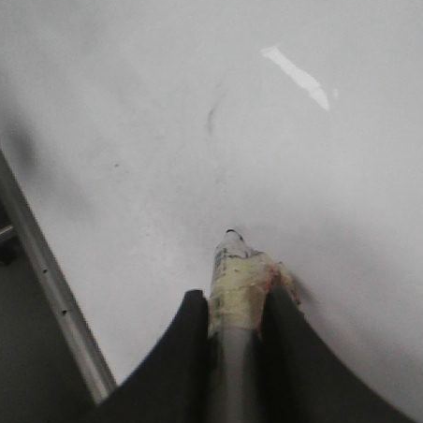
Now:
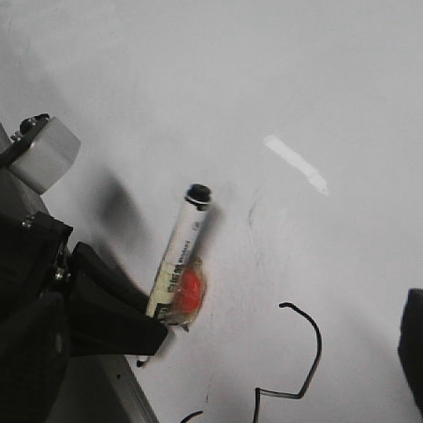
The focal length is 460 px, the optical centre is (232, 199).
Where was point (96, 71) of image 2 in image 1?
out of view
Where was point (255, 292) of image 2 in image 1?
[215, 216]
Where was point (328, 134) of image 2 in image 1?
[305, 5]
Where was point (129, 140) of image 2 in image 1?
[68, 33]
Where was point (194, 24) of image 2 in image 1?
out of view
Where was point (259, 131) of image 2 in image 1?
[219, 9]
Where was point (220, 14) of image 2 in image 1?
out of view
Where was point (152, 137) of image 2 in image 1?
[93, 26]
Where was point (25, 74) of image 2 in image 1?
out of view
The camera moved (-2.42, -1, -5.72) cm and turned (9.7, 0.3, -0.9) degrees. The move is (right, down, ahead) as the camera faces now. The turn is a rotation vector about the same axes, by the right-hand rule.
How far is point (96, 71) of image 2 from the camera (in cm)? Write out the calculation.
Match in image 1: out of view, so can't triangulate
Depth ≈ 42.2 cm
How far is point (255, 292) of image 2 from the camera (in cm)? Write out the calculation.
Match in image 1: (215, 216)
Lens distortion: small
With the camera's turn undone = (215, 216) rotated by (-9.7, -0.3, 0.9) degrees = (211, 295)
Shift in x = 211 - 255 = -44 px
Pixels from centre = 211 - 232 = -21 px
Depth = (focal length × move right - pixels from centre × move ahead) / shift = (460 × (-2.42) - (-21) × (-5.72)) / (-44) = (-1113.2 - 120.12) / (-44) = -1233.32 / (-44) = 28.0 cm
